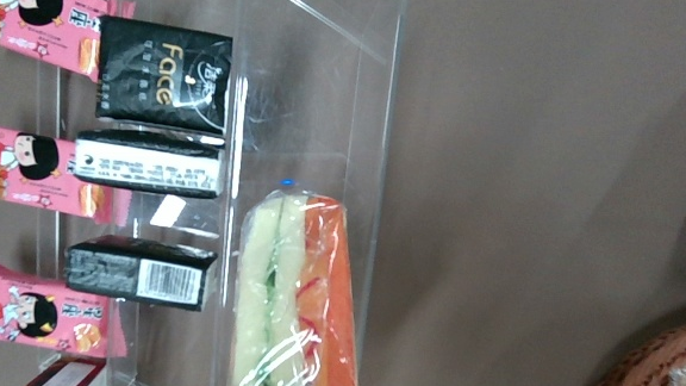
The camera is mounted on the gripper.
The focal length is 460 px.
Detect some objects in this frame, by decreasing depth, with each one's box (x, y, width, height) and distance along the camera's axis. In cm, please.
1. black packaged soap: [96, 17, 136, 118]; 24.1 cm
2. black packaged soap: [64, 235, 153, 76]; 23.7 cm
3. black packaged soap: [73, 130, 149, 68]; 22.8 cm

